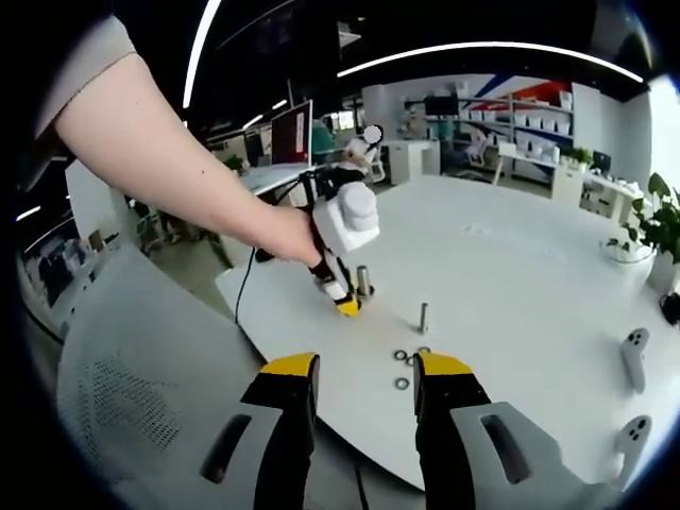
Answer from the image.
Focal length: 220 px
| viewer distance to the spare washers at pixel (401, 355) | 291mm |
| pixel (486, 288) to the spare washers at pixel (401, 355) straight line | 214mm |
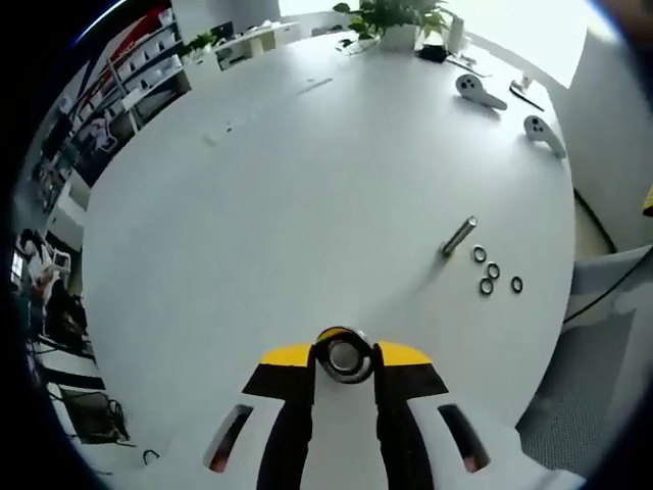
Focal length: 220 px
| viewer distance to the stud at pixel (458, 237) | 157mm |
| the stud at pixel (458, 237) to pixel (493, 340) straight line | 109mm |
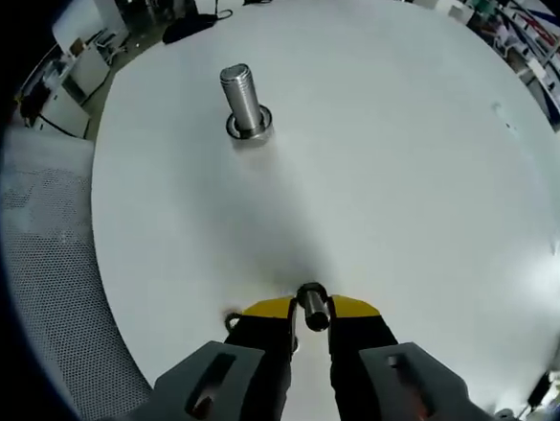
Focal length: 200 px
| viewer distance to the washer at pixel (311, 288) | 121mm |
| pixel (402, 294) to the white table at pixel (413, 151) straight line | 118mm |
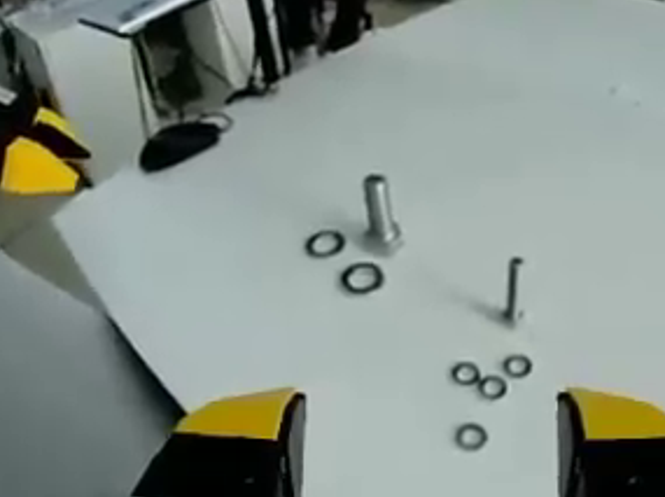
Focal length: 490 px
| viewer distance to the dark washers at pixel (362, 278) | 386mm |
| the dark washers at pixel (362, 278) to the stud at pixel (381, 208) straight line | 57mm |
